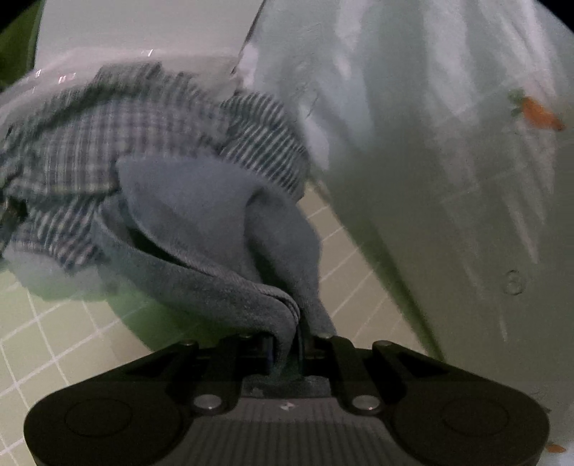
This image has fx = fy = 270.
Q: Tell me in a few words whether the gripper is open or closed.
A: Closed, pinching grey cloth
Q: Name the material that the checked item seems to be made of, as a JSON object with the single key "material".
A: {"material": "fabric"}
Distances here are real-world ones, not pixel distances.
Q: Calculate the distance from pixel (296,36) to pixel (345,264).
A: Roughly 37.4 centimeters
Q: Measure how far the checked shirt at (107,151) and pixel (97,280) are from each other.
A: Roughly 10.3 centimeters
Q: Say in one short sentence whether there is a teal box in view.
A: No, there is no teal box in view.
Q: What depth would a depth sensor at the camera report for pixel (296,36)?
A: Roughly 31.7 centimeters
